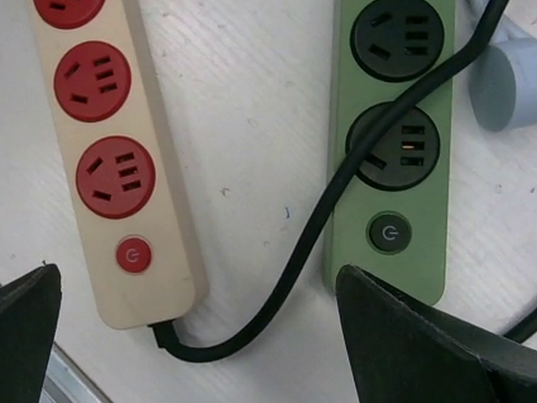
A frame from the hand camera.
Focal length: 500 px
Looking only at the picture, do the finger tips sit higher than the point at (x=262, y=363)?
yes
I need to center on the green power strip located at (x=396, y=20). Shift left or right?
right
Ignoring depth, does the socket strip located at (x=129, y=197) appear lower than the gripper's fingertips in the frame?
no
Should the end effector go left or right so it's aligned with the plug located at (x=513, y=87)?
right
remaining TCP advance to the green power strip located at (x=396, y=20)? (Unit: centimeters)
about 10.8 centimeters
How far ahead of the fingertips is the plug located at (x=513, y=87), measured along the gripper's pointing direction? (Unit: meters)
about 0.079 meters
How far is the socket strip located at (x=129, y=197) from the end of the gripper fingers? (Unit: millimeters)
about 76 millimeters
